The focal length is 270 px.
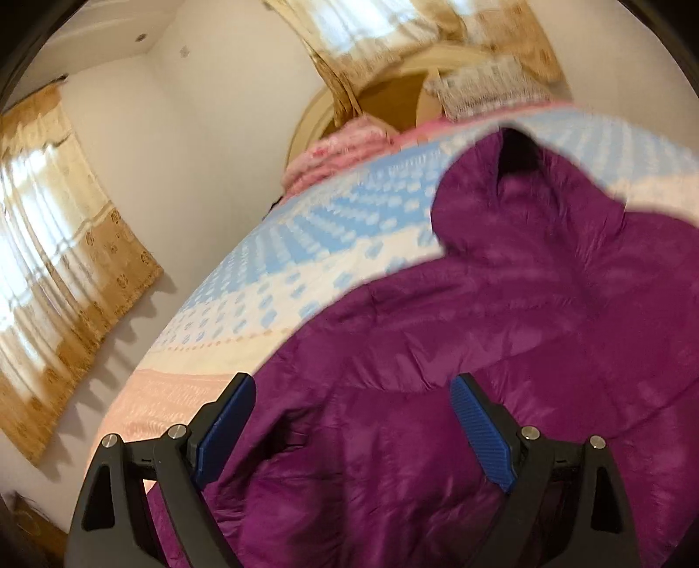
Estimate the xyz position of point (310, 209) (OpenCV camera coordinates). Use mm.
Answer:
(-123, -273, 767)

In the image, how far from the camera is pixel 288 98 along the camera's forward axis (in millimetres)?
1328

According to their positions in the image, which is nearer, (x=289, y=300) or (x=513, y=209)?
(x=513, y=209)

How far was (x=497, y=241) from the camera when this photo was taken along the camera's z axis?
0.20m

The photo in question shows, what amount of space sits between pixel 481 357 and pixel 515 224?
14.5 centimetres

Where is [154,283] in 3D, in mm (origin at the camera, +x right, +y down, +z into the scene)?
(-1200, -107, 1318)

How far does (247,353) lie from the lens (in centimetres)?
30.9

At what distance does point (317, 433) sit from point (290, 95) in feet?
6.05

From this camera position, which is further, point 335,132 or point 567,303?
point 335,132

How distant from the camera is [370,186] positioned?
0.63 meters

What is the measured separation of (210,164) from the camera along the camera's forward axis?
1.73 meters

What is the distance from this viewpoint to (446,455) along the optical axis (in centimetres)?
10.6

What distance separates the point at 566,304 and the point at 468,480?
0.392ft

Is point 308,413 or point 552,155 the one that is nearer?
point 308,413

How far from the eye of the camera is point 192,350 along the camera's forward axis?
16.40 inches

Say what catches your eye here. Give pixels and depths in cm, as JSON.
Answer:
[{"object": "jacket", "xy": [503, 350], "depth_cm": 13.4}]

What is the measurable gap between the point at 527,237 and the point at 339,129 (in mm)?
1567

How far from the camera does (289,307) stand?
340 mm
